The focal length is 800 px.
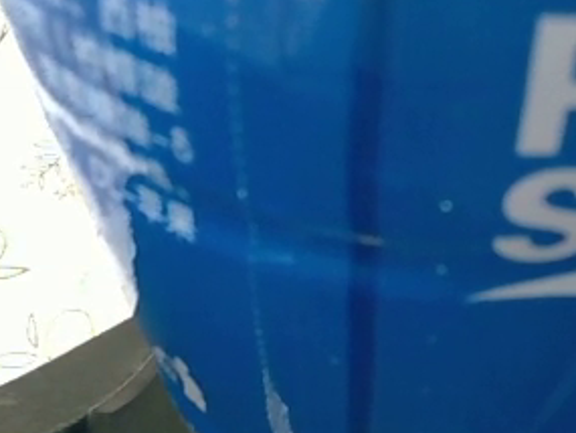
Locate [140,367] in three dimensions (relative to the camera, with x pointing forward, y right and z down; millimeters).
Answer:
(94, -16, 17)

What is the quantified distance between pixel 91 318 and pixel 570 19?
0.167 metres

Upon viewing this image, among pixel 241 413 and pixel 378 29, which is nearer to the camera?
pixel 378 29

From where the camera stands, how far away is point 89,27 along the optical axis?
0.155 ft

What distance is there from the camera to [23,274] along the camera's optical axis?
0.194 meters

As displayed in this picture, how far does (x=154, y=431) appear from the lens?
0.300 feet

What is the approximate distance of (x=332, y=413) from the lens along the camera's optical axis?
0.061 meters

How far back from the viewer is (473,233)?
4.7cm

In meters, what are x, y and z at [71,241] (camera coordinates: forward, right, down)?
(0.196, -0.050, 0.006)

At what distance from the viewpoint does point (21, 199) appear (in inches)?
7.81

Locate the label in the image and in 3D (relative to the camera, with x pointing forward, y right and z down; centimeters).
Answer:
[437, 88], at (4.2, 0.8, -0.7)

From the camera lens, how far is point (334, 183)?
0.047m

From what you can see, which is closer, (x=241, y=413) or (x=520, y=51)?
(x=520, y=51)

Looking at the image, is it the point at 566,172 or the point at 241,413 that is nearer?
the point at 566,172

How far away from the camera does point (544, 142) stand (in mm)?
43

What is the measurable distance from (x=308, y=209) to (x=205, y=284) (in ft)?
0.040
